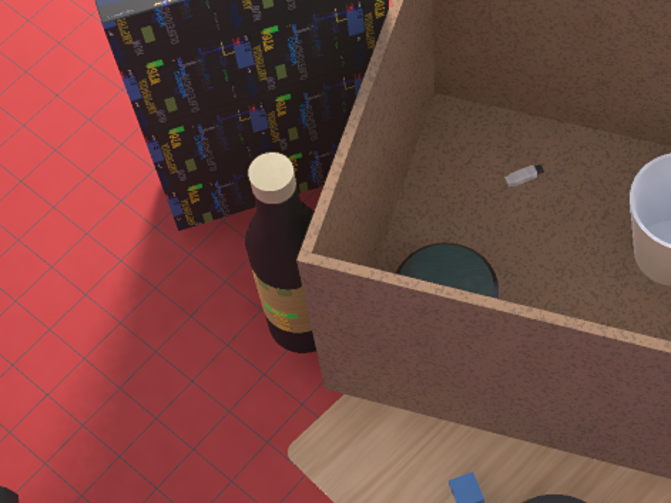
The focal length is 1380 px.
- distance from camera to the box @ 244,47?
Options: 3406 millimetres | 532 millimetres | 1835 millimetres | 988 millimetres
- 988 millimetres
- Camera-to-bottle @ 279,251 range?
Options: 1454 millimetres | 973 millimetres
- 973 millimetres
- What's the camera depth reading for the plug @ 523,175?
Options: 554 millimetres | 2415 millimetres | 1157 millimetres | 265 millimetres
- 1157 millimetres
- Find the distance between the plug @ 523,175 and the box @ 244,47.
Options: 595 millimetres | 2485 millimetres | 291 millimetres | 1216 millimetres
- 291 millimetres
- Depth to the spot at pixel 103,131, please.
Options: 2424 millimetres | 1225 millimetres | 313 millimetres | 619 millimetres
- 1225 millimetres
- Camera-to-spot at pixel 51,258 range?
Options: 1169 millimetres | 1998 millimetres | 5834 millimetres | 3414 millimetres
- 1169 millimetres
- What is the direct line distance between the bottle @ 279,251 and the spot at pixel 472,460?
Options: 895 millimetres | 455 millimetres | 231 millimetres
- 231 millimetres
